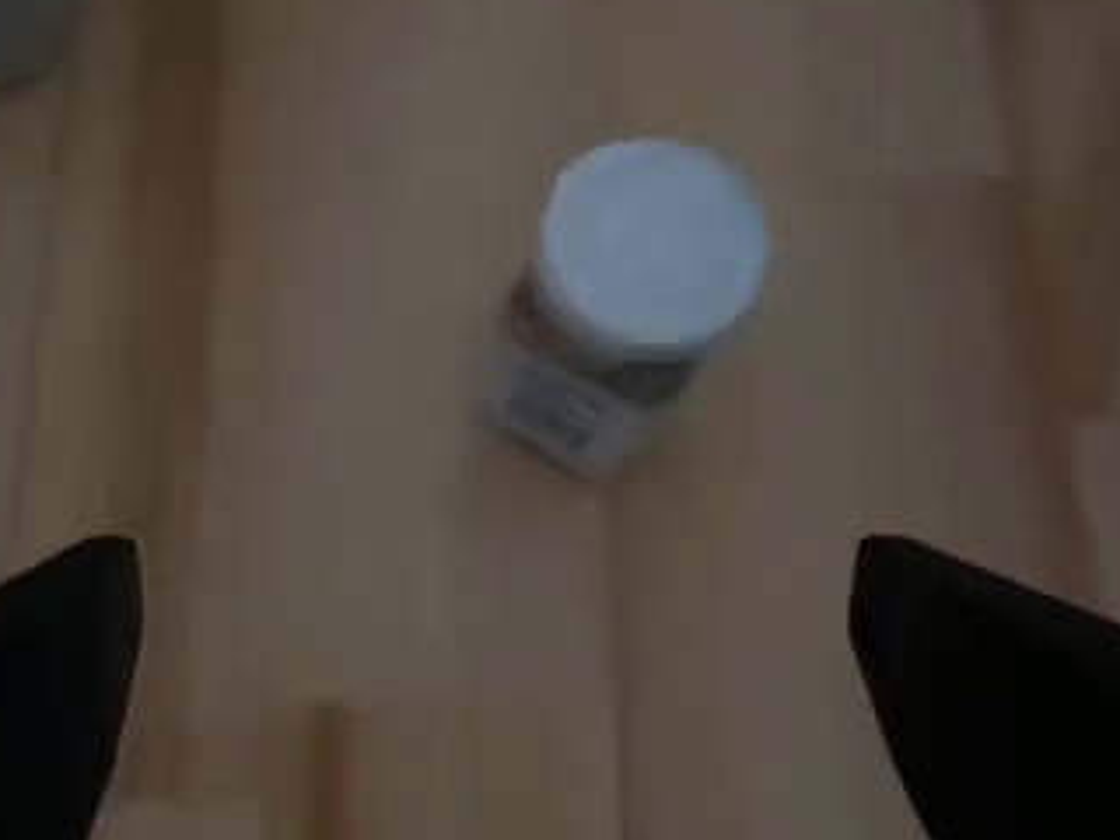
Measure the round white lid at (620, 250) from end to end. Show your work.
Actual size ≈ 4.6 cm
Edges: (540, 250), (768, 250)
Size in pixels = 768 − 540 = 228 px
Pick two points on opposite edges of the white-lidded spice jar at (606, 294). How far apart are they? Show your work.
Actual size ≈ 3.9 cm
Edges: (533, 262), (715, 343)
Size in pixels = √((715 − 533)² + (343 − 262)²) = 199 px
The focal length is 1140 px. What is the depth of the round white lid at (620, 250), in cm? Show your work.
Distance from the camera = focal length × actual size / size in pixels = 1140 × 4.6 / 228 = 23.0 cm
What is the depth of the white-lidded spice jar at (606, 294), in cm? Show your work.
Distance from the camera = focal length × actual size / size in pixels = 1140 × 3.9 / 199 = 22.3 cm
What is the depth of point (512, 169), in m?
0.347
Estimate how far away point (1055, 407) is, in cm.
33.1
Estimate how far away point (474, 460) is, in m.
0.320
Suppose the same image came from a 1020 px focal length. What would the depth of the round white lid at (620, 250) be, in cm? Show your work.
Distance from the camera = focal length × actual size / size in pixels = 1020 × 4.6 / 228 = 20.6 cm
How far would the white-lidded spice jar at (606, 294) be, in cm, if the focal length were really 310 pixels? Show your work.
Distance from the camera = focal length × actual size / size in pixels = 310 × 3.9 / 199 = 6.1 cm
